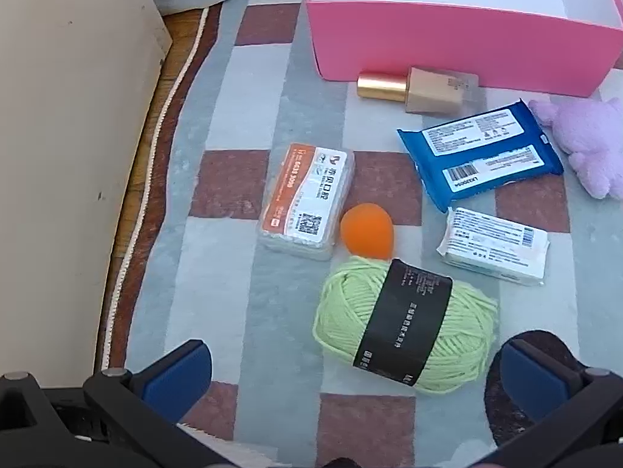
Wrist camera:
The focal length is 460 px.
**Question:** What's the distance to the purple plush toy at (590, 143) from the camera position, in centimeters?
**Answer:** That's 35.2cm.

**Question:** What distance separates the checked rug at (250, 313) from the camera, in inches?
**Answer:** Roughly 13.7in from the viewpoint.

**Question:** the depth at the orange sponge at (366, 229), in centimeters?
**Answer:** That's 33.4cm.

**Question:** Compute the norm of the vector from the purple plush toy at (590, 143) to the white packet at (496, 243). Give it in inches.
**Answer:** My estimate is 5.1in.

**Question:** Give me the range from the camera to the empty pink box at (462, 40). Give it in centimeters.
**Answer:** 34.8cm, roughly.

